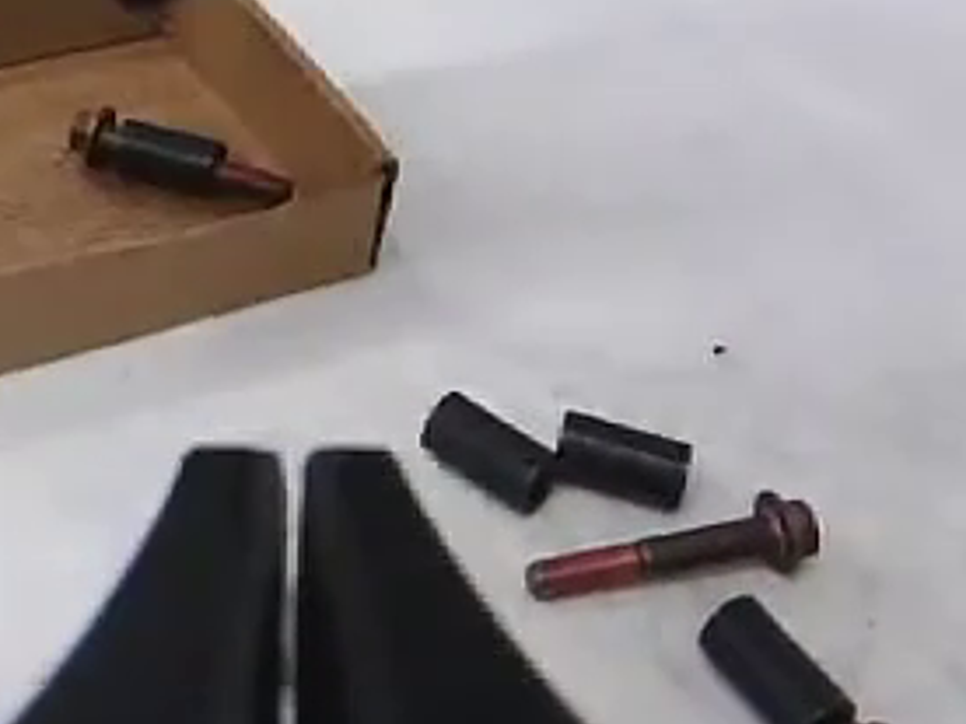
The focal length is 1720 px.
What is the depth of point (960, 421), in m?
0.488
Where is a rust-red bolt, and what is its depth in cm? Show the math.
Location: (778, 533)
Endpoints: (538, 560), (816, 526)
Size in pixels = √((816 - 538)² + (560 - 526)²) = 280 px
True size ≈ 7.0 cm
Distance = focal length × true size / size in pixels = 1720 × 7.0 / 280 = 43.0 cm
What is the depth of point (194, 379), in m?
0.482
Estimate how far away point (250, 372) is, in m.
0.486
